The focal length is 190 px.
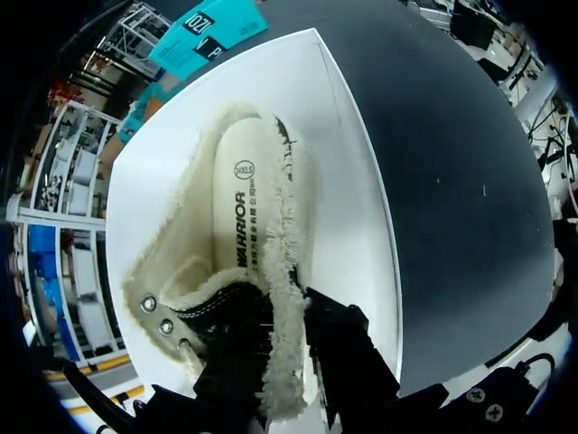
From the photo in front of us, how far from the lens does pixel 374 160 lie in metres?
0.20

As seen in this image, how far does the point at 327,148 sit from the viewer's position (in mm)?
214

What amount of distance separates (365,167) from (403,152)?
0.175 ft

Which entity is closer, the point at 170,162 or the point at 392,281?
the point at 392,281

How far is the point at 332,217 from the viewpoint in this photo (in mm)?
206

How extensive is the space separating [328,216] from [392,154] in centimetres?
10.8

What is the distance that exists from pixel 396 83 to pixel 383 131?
0.10 meters

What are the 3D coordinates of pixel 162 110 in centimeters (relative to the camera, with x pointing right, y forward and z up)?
(-12.8, 12.8, 10.8)

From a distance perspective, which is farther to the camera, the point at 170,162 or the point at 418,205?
the point at 170,162

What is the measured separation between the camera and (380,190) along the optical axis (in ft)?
0.64

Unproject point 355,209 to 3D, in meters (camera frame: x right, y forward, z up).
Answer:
(0.066, 0.201, 0.014)

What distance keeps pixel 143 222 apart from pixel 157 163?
0.09 meters

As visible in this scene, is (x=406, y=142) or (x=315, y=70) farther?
(x=406, y=142)

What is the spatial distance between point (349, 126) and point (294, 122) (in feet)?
0.22

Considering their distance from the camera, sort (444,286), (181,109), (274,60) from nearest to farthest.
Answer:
(274,60) → (181,109) → (444,286)

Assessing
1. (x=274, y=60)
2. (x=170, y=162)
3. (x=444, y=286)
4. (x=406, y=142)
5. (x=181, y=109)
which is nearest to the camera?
(x=274, y=60)

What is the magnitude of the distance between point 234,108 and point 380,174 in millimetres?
168

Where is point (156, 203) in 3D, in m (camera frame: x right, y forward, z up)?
(-0.220, 0.245, 0.029)

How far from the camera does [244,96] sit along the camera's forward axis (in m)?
0.14

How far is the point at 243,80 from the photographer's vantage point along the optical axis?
0.409 feet

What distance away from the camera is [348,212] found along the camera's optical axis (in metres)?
0.20

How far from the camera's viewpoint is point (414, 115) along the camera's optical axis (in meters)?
0.18

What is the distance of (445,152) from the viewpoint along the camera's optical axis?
0.557 ft
